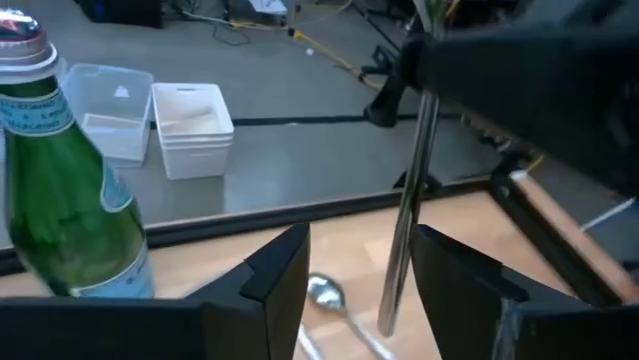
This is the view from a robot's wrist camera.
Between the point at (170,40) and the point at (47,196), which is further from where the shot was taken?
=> That would be the point at (170,40).
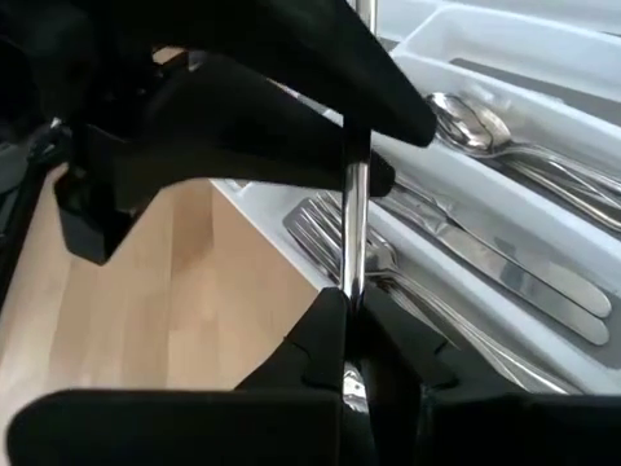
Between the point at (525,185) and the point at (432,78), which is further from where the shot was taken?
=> That would be the point at (432,78).
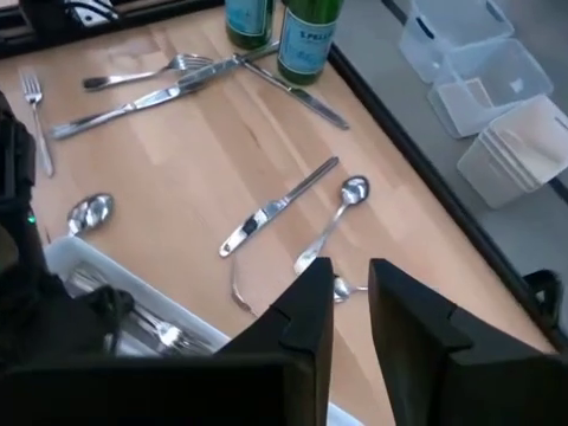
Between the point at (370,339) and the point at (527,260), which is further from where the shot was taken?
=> That would be the point at (527,260).
